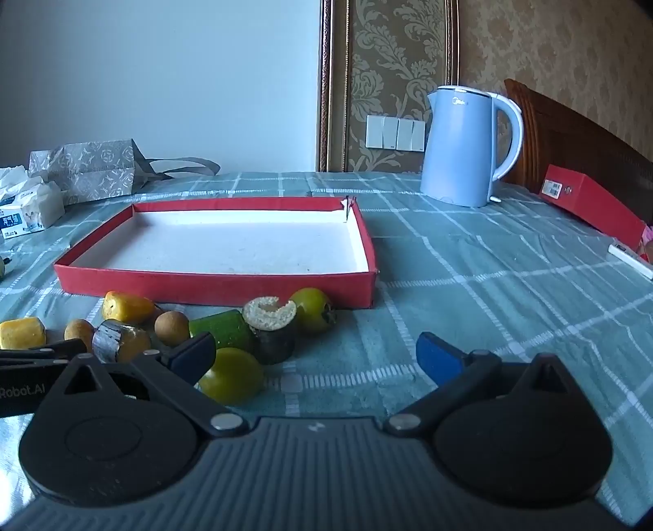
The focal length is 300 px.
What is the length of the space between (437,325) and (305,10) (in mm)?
835

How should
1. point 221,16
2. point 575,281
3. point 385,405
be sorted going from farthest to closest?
point 221,16 → point 575,281 → point 385,405

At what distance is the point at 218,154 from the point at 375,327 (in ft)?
2.36

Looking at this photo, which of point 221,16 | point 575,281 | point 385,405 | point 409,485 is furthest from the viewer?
point 221,16

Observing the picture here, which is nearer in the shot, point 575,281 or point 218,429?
point 218,429

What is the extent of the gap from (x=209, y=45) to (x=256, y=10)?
0.16 meters

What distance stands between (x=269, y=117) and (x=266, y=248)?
22.01 inches

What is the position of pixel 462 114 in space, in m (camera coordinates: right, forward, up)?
(0.276, 0.479, 0.272)

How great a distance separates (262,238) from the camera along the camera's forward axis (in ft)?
1.18

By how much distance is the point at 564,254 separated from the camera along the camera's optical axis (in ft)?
1.18

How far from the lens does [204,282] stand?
0.766 ft

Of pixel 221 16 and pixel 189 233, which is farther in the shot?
pixel 221 16

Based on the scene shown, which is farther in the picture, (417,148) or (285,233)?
(417,148)

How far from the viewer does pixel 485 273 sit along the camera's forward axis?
0.997 feet

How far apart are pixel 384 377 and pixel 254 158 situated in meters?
0.74

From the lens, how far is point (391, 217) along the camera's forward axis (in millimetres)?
448

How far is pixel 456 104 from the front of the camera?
1.562ft

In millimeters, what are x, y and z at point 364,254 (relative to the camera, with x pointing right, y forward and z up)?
(47, 294, 5)

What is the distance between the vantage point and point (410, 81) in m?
0.70

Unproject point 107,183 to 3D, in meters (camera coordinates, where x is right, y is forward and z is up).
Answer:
(-0.424, 0.503, 0.156)

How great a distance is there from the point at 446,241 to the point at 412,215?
0.10 metres

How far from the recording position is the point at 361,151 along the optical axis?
2.556ft

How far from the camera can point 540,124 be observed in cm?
75.6
